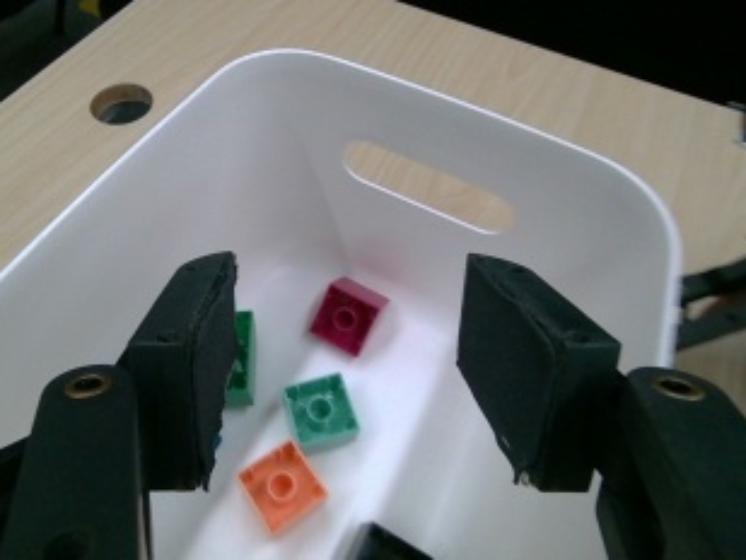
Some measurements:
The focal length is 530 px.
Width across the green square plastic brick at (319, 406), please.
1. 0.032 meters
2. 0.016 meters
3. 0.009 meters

1. 0.032 meters

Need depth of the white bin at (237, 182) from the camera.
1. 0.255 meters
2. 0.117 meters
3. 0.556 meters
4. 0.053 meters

1. 0.255 meters

